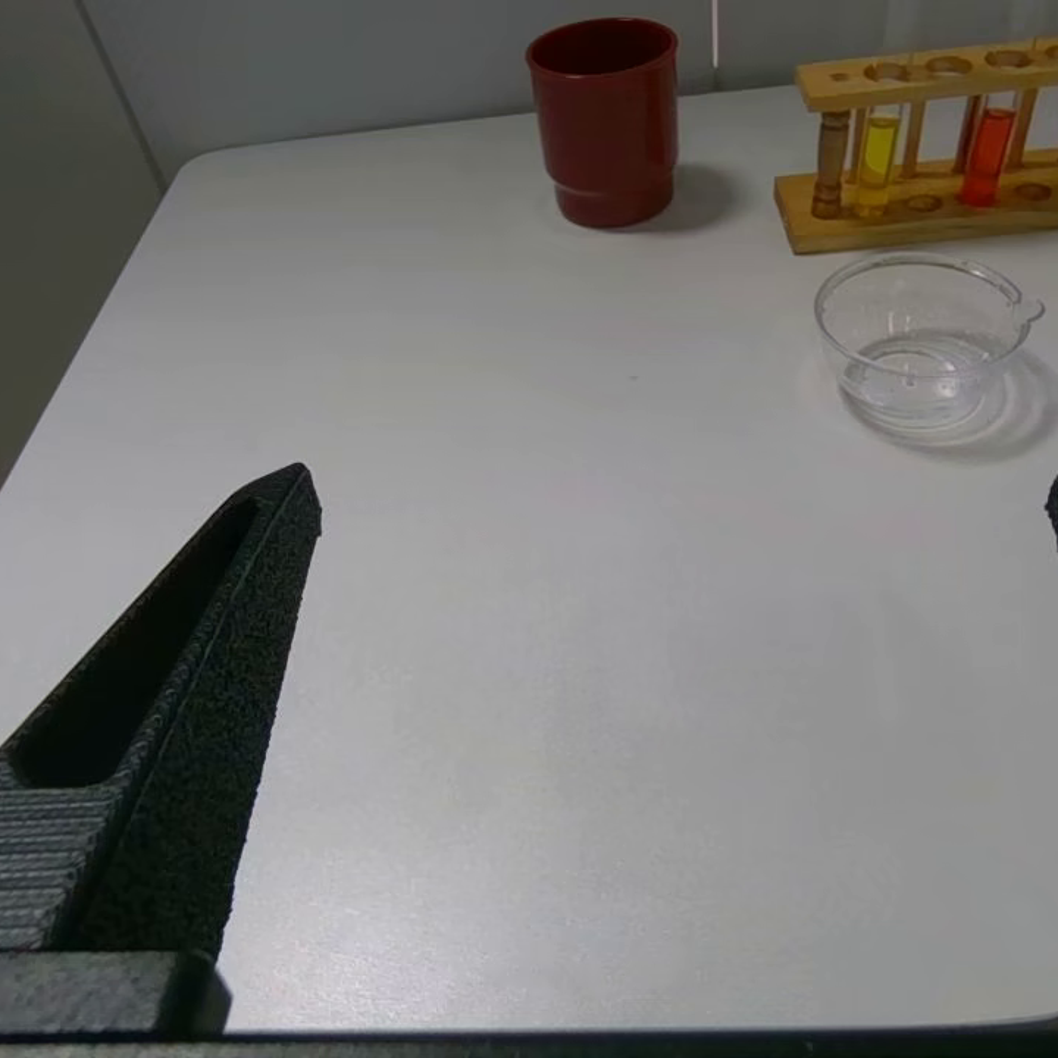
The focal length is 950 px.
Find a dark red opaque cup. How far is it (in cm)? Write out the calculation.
Position in the image: (595, 166)
Edges: (540, 122), (675, 122)
Span in the image = 675 - 540 = 135 px
True span ≈ 7.3 cm
Distance = focal length × true span / span in the image = 950 × 7.3 / 135 = 51.4 cm
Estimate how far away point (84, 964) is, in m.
0.062
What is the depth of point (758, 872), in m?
0.281
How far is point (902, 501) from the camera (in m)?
0.377
